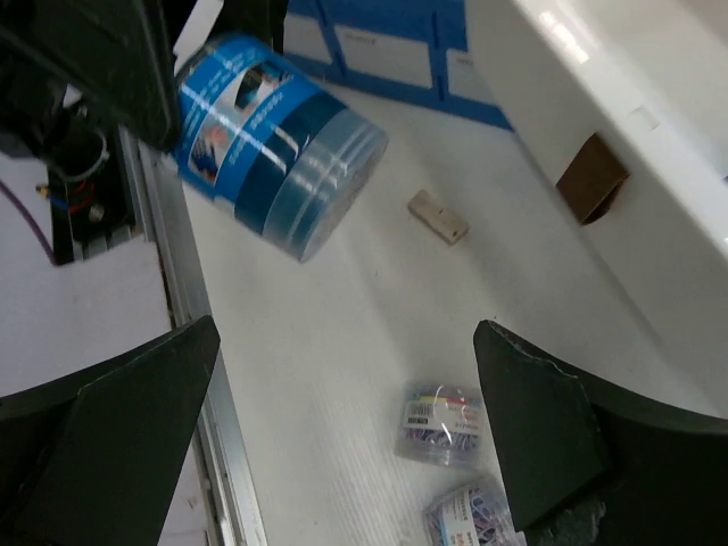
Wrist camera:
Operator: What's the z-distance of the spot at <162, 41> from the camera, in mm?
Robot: 148 millimeters.
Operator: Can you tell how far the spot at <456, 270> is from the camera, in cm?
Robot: It's roughly 37.0 centimeters from the lens.
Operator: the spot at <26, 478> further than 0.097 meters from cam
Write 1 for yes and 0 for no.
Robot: 0
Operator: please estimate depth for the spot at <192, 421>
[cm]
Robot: 12.9 centimeters.
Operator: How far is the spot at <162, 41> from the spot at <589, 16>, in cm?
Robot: I'd say 21.1 centimeters.
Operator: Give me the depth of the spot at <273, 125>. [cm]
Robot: I'd estimate 15.5 centimeters.
